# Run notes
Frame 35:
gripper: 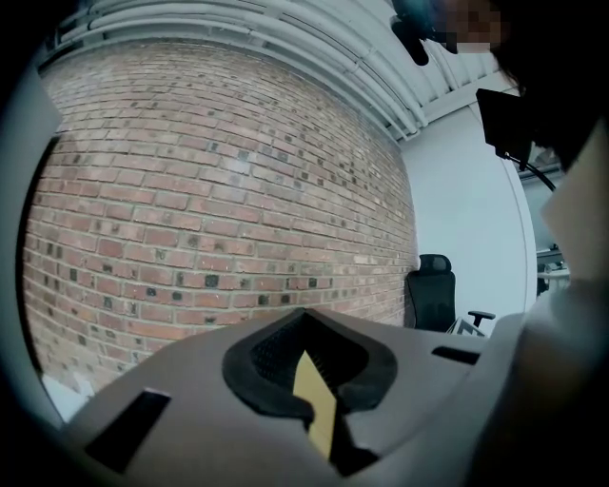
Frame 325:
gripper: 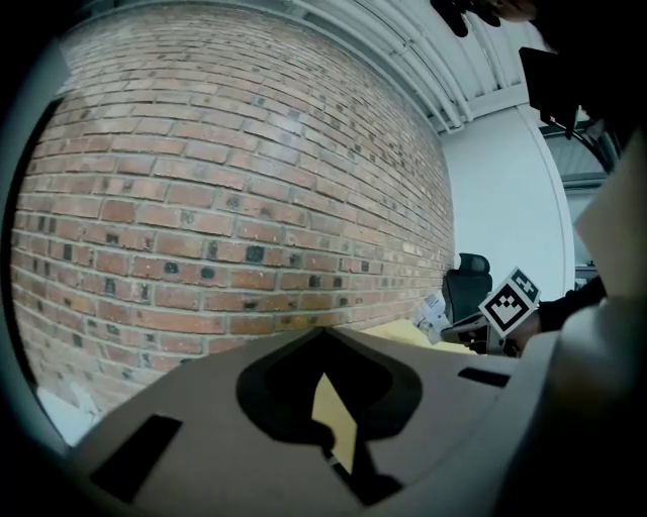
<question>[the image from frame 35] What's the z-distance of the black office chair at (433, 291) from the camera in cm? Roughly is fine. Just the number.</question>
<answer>93</answer>
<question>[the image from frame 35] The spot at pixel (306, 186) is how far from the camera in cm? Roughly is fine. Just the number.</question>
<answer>62</answer>
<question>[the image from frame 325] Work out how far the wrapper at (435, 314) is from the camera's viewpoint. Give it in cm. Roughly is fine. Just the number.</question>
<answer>29</answer>
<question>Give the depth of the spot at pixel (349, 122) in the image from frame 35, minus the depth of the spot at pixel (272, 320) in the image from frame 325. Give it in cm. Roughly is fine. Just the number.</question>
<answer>54</answer>
